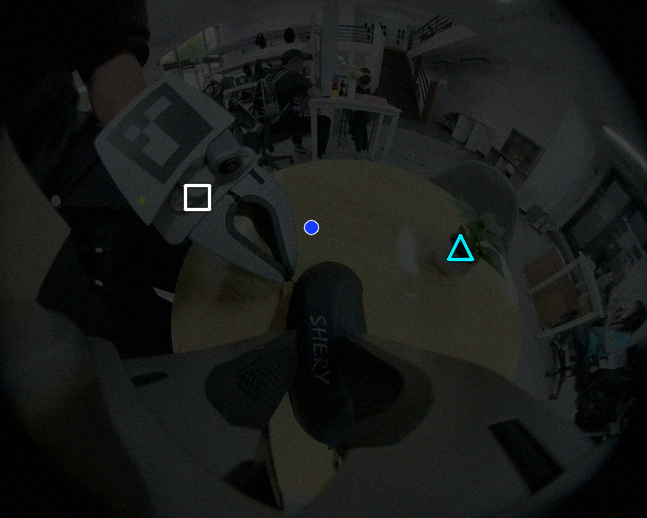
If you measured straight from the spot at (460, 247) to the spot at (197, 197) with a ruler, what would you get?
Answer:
284 millimeters
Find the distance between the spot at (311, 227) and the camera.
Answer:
232 millimeters
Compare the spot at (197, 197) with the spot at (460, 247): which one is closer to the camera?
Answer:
The spot at (197, 197)
